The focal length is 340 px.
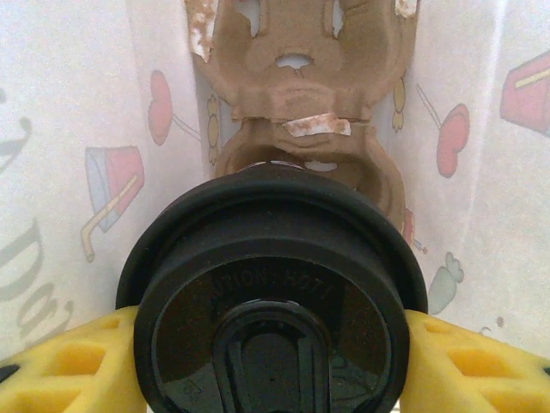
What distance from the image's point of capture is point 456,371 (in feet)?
0.214

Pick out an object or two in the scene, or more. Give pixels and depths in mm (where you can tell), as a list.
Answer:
- white printed paper bag [68, 129]
- brown cardboard carrier [301, 104]
- takeout coffee [271, 301]: 74 mm

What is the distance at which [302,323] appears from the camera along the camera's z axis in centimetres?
7.4

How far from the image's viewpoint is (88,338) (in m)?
0.074

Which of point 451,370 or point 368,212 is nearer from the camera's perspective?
point 451,370

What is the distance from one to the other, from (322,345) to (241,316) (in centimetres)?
2.0

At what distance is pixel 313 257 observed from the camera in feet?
0.236

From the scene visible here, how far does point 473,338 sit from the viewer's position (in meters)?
0.075

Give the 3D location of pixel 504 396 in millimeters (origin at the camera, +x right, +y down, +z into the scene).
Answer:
(38, 32, 56)

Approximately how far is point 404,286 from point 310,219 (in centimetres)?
3.7

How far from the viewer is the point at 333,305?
77mm

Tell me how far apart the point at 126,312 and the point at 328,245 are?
0.056 m

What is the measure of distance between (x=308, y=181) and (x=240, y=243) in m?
0.025

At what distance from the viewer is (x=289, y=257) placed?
0.235ft

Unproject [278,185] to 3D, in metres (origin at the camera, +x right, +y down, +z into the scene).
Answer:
(0.000, -0.004, 0.083)

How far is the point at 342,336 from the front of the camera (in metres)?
0.079

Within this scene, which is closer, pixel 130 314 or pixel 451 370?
pixel 451 370
